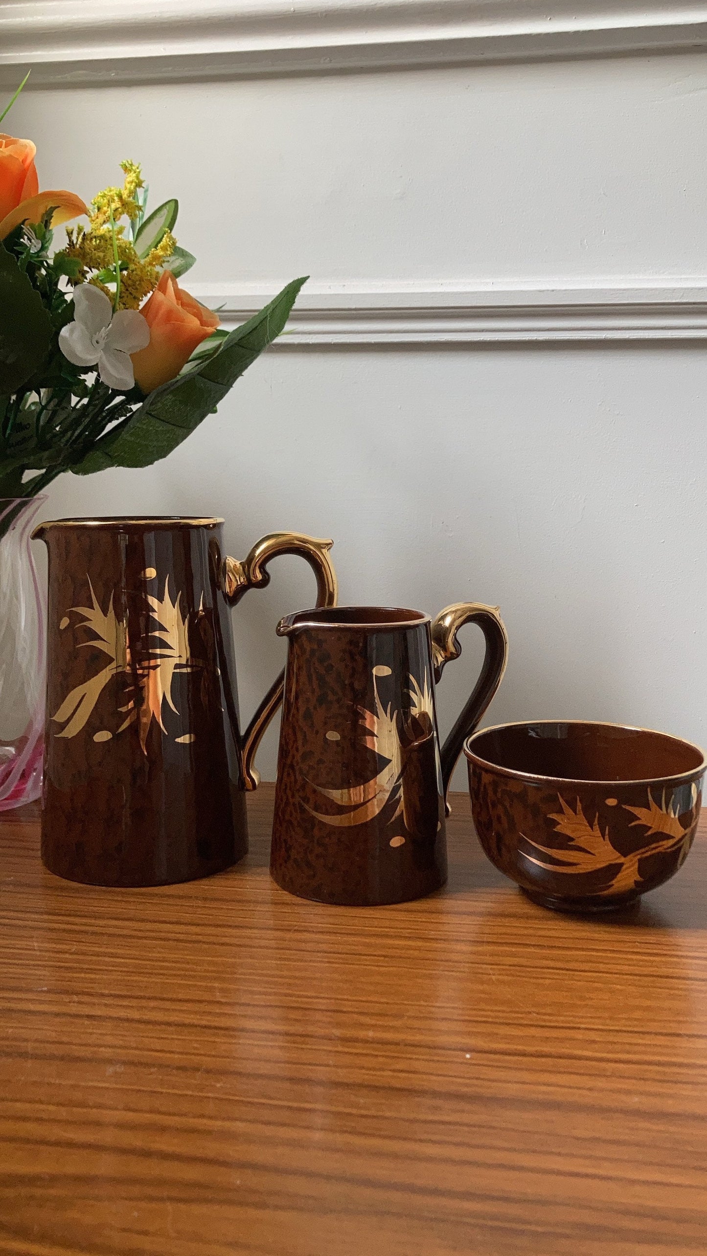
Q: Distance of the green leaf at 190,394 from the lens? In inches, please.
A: Close to 21.1 inches.
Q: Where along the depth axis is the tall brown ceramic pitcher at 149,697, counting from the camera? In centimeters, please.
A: Estimated at 55.5 centimeters.
